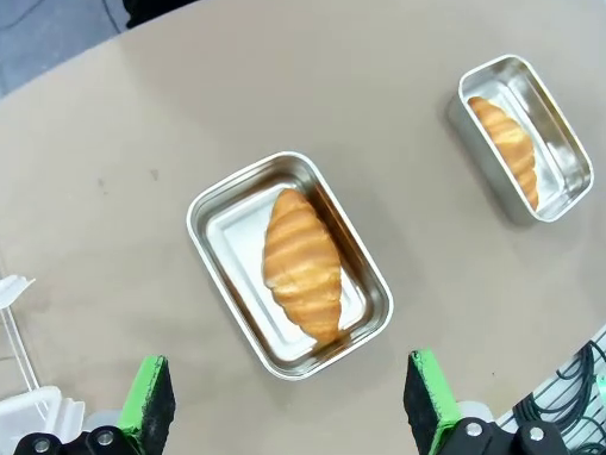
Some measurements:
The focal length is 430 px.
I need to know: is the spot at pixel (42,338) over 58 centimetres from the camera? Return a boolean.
False
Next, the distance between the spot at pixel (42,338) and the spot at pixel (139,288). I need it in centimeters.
12.2 centimetres
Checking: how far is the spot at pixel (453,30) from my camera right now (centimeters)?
50.0 centimetres
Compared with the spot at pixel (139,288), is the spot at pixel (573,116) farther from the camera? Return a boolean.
True
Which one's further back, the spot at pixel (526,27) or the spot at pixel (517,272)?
The spot at pixel (526,27)
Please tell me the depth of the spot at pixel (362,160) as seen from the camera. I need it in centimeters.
44.8 centimetres
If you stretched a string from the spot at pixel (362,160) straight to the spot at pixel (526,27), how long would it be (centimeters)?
35.2 centimetres
